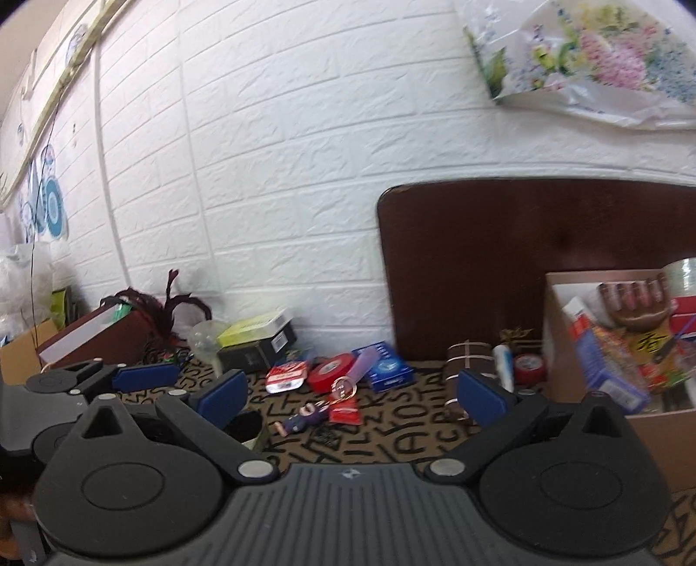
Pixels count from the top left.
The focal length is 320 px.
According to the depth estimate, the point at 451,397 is 32.3 centimetres from the camera.
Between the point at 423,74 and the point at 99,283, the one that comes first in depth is the point at 423,74.
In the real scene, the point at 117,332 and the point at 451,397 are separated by 62.6 centimetres, point to point.
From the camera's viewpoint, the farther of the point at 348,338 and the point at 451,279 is the point at 348,338.
